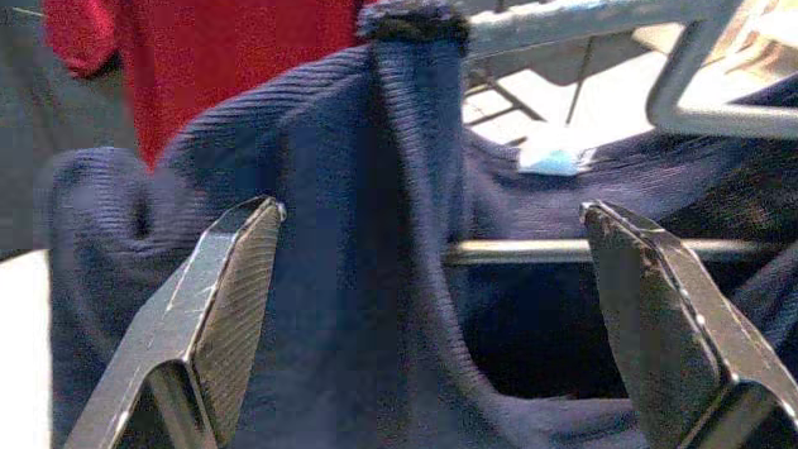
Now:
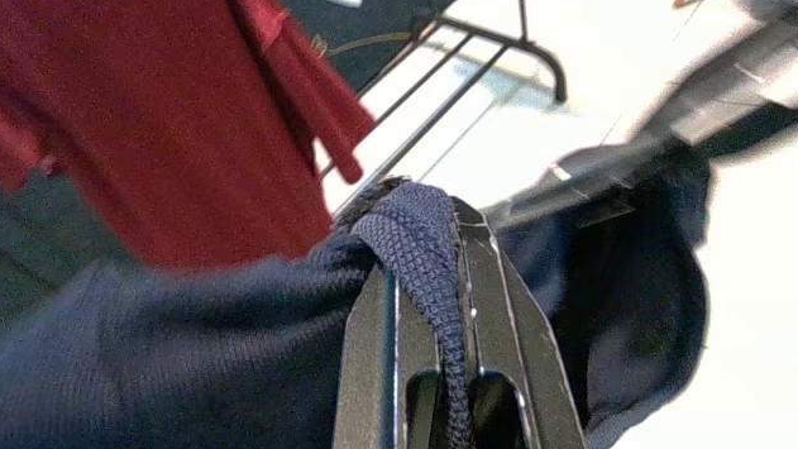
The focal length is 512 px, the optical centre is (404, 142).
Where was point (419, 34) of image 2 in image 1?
[466, 89]
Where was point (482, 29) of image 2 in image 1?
[527, 107]
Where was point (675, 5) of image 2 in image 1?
hidden
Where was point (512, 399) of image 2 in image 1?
on the gripper
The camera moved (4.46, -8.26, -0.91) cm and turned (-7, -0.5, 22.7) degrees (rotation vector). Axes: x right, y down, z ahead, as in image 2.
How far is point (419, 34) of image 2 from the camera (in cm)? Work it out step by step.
In image 1: (466, 89)
Lens distortion: small
Without the rotation = (466, 89) rotated by (7, 0.5, -22.7) degrees = (434, 5)
Parallax in y = 5 - 34 = -29 px
Pixels from centre = 5 - 142 = -137 px
Depth = (focal length * move down - pixels from centre * move ahead) / parallax = (512 * (-8.26) - (-137) * (-0.91)) / (-29) = (-4229.12 - 124.67) / (-29) = -4353.79 / (-29) = 150.1 cm
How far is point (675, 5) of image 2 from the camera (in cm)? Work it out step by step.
In image 1: hidden, so can't triangulate
Depth: about 139.0 cm
